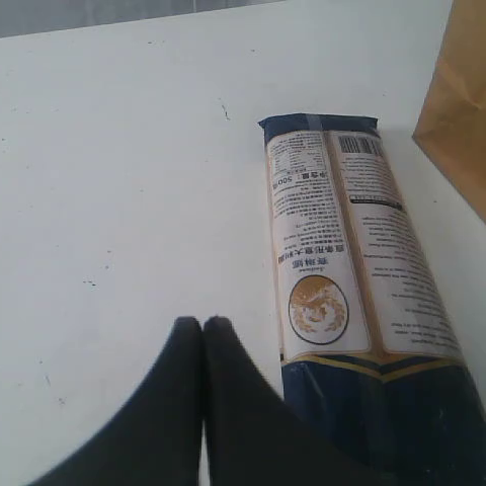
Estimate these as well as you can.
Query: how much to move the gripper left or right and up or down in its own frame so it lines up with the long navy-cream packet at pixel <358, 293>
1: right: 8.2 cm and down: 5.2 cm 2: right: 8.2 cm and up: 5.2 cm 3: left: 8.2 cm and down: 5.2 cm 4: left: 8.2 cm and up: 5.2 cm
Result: 1
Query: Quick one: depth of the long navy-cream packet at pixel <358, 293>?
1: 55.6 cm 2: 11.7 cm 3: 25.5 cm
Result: 3
